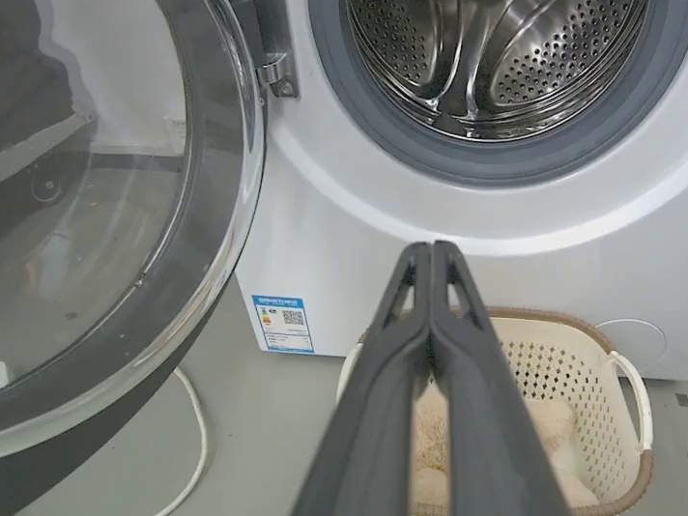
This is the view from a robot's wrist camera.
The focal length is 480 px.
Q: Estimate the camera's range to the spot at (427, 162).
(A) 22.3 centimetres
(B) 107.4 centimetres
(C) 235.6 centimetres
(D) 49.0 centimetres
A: (D) 49.0 centimetres
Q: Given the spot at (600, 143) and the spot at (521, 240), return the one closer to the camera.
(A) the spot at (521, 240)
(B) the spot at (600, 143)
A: (B) the spot at (600, 143)
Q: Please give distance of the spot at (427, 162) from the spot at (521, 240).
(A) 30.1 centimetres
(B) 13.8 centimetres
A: (B) 13.8 centimetres
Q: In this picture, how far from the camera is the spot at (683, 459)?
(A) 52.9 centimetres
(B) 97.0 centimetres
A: (A) 52.9 centimetres
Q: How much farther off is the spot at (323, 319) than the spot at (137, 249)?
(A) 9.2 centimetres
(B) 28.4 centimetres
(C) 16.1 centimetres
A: (B) 28.4 centimetres
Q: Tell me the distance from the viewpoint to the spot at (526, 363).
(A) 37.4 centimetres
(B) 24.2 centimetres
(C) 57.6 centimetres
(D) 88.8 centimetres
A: (C) 57.6 centimetres
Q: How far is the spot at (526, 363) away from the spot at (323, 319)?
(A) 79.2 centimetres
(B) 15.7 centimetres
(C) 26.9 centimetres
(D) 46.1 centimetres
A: (C) 26.9 centimetres
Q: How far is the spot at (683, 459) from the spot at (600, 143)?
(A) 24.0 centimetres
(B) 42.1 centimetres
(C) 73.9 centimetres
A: (B) 42.1 centimetres
